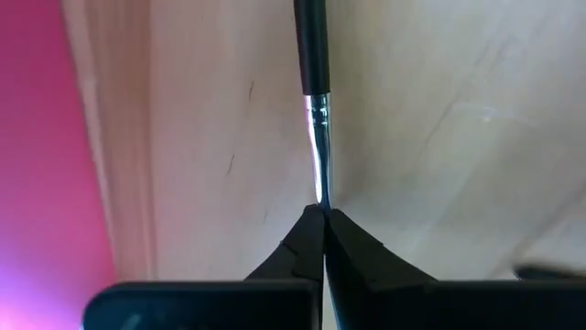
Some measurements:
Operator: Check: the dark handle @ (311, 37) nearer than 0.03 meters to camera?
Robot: No
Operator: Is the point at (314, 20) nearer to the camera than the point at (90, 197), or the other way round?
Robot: point at (314, 20)
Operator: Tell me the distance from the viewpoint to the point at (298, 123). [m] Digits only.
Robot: 0.096
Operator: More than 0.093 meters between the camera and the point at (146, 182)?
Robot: Yes
